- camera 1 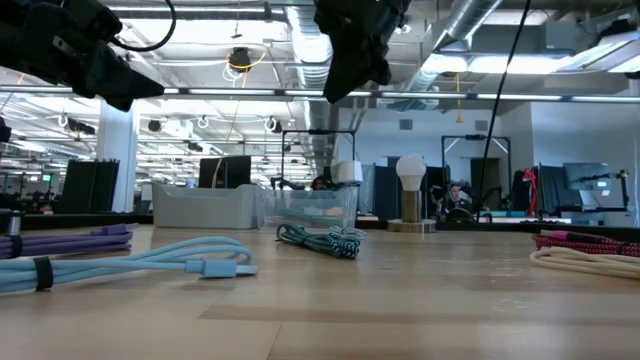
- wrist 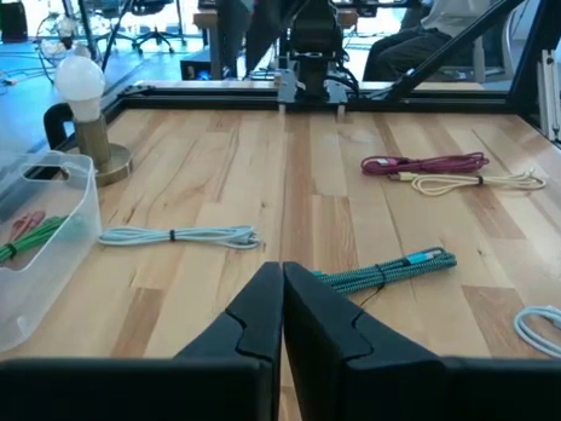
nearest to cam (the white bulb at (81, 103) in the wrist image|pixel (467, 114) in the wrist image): the white bulb at (81, 103) in the wrist image
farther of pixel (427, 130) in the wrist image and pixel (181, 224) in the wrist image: pixel (427, 130) in the wrist image
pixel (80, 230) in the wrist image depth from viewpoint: 14.5 inches
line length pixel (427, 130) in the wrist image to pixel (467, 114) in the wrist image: 4.5 inches
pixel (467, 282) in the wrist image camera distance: 14.6 inches
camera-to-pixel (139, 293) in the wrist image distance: 13.6 inches
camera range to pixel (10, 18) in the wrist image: 168.5 inches
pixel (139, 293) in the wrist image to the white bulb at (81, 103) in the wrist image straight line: 10.4 inches
